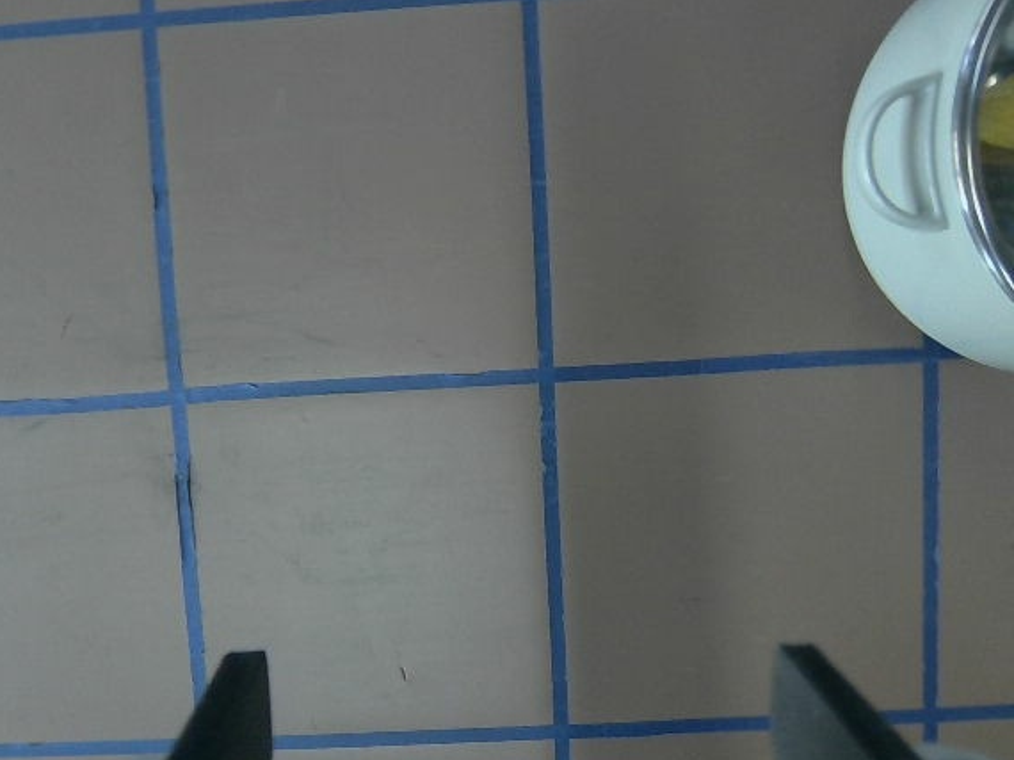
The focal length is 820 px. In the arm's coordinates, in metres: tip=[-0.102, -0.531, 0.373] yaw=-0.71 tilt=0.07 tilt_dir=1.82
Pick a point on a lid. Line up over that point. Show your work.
Lid: pixel (981, 200)
Spot straight below the gripper: (501, 422)
Error right in the image ≈ 0.221 m
Error up in the image ≈ 0.120 m
Image right, in the arm's axes = (cos(yaw), sin(yaw)) = (cos(-0.71), sin(-0.71)) = (0.758, -0.652)
Image up, in the arm's axes = (-sin(yaw), cos(yaw)) = (0.652, 0.758)
Move = error right × image right + error up × image up = 0.221 × (0.758, -0.652) + 0.120 × (0.652, 0.758) = (0.246, -0.053) m
Target = tip + move = (-0.102, -0.531) + (0.246, -0.053) = (0.144, -0.584) m
Length of the move = √(0.246² + (-0.053)²) = 0.252 m
Lined up before moving (within 0.02 m)? 0.252 ≥ 0.02, so no
